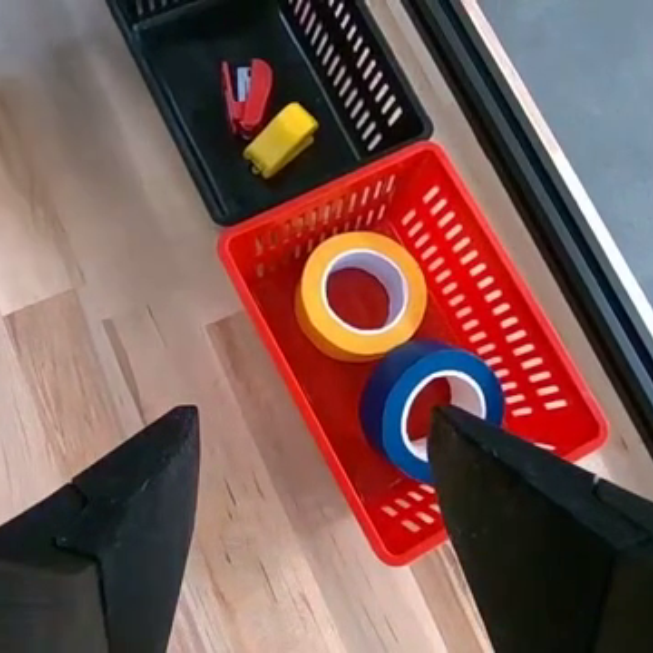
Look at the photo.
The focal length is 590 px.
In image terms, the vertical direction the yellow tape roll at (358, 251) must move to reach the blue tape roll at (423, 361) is down.
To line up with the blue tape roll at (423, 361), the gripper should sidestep right.
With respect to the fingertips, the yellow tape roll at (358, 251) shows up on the right side of the frame.
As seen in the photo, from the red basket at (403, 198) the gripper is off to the left.
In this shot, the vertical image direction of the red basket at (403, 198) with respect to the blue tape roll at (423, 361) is up.
